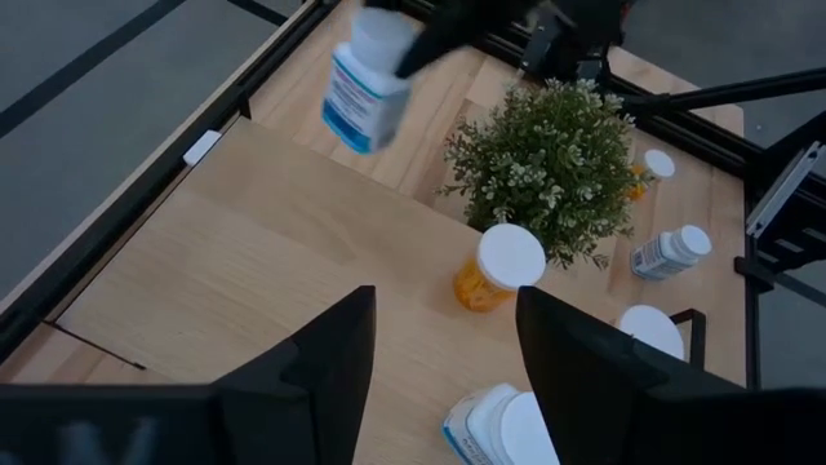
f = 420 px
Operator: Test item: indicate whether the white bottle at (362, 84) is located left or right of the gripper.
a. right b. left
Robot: b.
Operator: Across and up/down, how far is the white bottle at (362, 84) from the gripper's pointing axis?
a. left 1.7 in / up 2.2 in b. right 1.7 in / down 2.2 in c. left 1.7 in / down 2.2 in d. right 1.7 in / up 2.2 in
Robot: a.
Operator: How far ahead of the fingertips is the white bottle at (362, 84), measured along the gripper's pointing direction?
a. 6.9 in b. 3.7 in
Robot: a.
